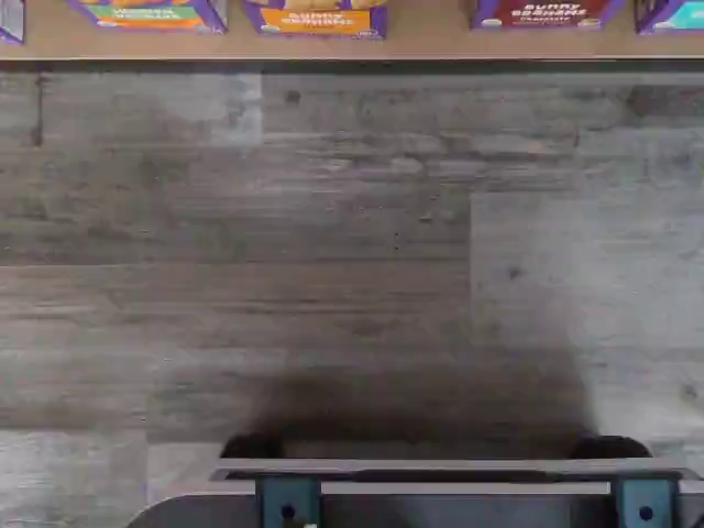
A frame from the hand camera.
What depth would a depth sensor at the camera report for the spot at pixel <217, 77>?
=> I'd estimate 0.794m.
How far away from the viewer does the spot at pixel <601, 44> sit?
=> 0.714m, roughly.
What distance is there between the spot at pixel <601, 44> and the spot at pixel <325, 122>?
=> Roughly 0.316m.
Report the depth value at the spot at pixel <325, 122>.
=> 0.791m or so.
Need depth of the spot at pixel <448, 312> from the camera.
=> Estimated at 0.789m.
